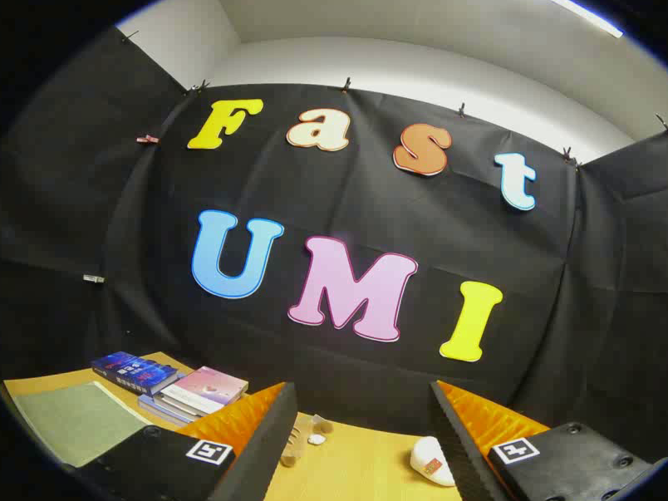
| depth at the spot at (x=374, y=292) | 809 mm |
| the spot at (x=301, y=187) range from camera | 891 mm |
| the spot at (x=341, y=374) z distance from camera | 770 mm |
| the spot at (x=353, y=348) depth | 782 mm |
| lens-to-spot at (x=371, y=410) distance | 734 mm |
